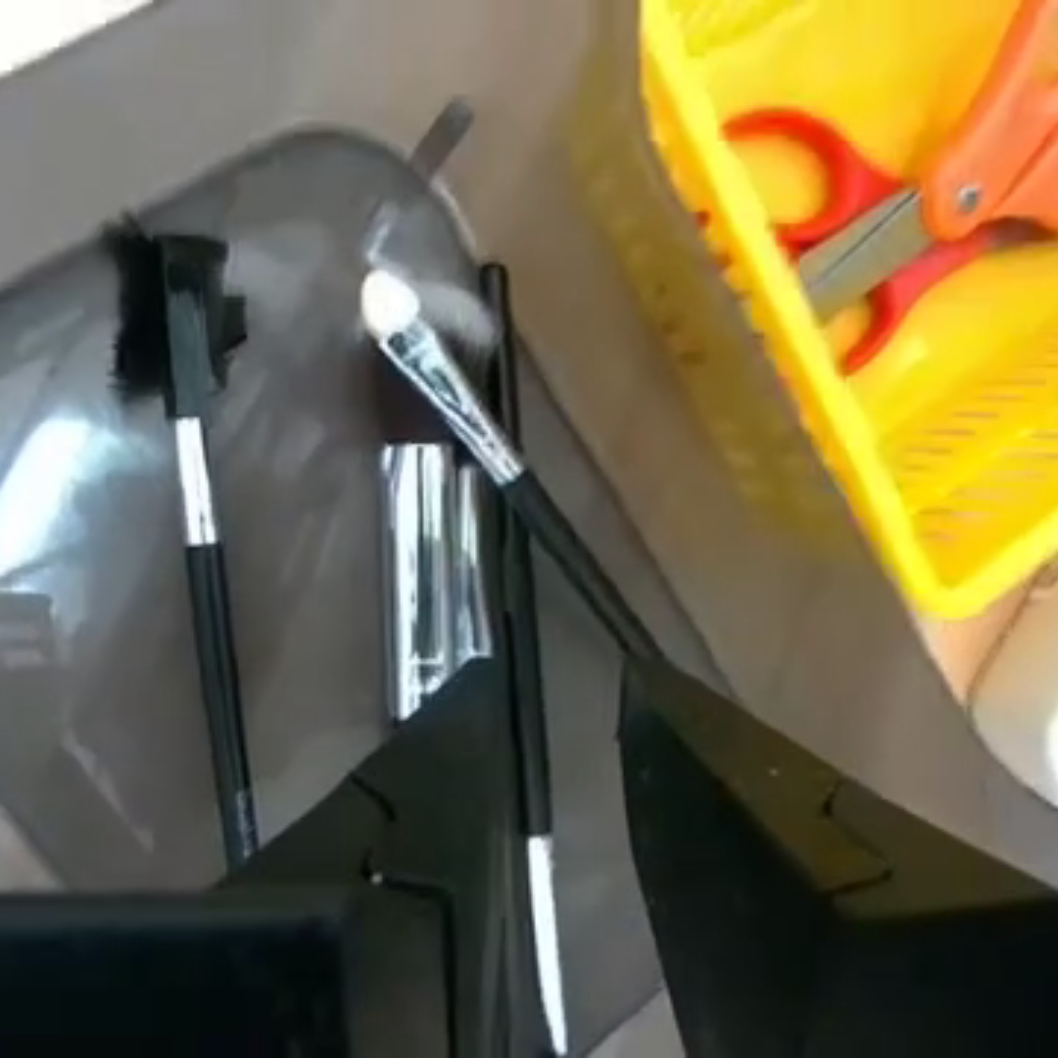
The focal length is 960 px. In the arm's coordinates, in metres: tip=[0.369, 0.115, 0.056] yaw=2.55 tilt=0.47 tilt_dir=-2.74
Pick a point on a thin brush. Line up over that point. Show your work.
Thin brush: at (171, 265)
Where the gripper would land: (447, 658)
Error right in the picture ~ -0.047 m
Error up in the picture ~ 0.063 m
Picture right, in the arm's axes = (cos(yaw), sin(yaw)) = (cos(2.55), sin(2.55)) = (-0.830, 0.558)
Picture up, in the arm's axes = (-sin(yaw), cos(yaw)) = (-0.558, -0.830)
Move = error right * picture right + error up * picture up = -0.047 * (-0.830, 0.558) + 0.063 * (-0.558, -0.830) = (0.004, -0.079) m
Target = tip + move = (0.369, 0.115) + (0.004, -0.079) = (0.373, 0.036) m
Distance to move = sqrt(0.004**2 + (-0.079)**2) = 0.079 m
Lined up before the move (within 0.02 m)? 0.079 >= 0.02, so no
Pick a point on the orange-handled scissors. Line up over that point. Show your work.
Orange-handled scissors: at (1000, 171)
Where the gripper would land: (447, 658)
Error right in the picture ~ 0.109 m
Error up in the picture ~ 0.095 m
Picture right, in the arm's axes = (cos(yaw), sin(yaw)) = (cos(2.55), sin(2.55)) = (-0.830, 0.558)
Picture up, in the arm's axes = (-sin(yaw), cos(yaw)) = (-0.558, -0.830)
Move = error right * picture right + error up * picture up = 0.109 * (-0.830, 0.558) + 0.095 * (-0.558, -0.830) = (-0.143, -0.018) m
Target = tip + move = (0.369, 0.115) + (-0.143, -0.018) = (0.226, 0.097) m
Distance to move = sqrt((-0.143)**2 + (-0.018)**2) = 0.144 m
Lined up before the move (within 0.02 m)? 0.144 >= 0.02, so no
